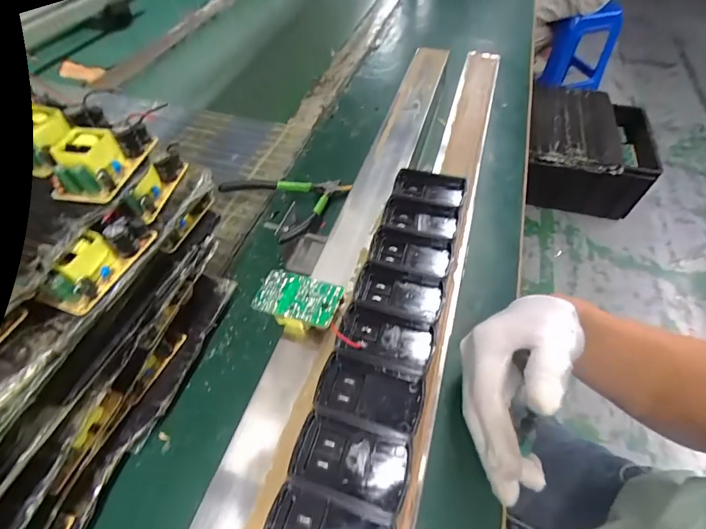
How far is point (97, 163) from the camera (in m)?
0.21
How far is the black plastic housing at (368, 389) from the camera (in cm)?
25.7
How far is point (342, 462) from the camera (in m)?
0.23
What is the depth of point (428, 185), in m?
0.37
